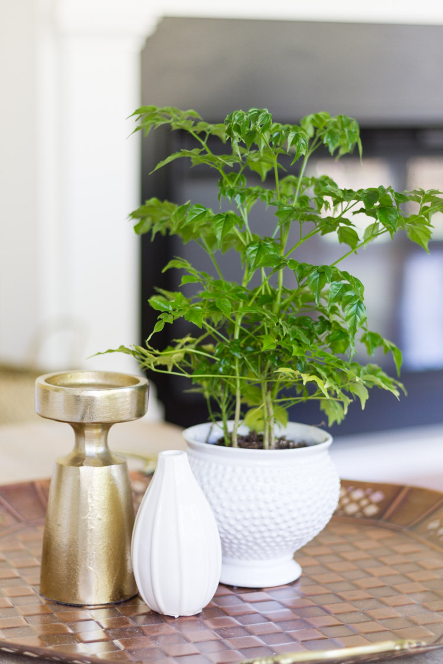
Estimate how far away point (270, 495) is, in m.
1.591
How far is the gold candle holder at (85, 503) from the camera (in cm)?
156.2
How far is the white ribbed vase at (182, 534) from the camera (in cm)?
152.5
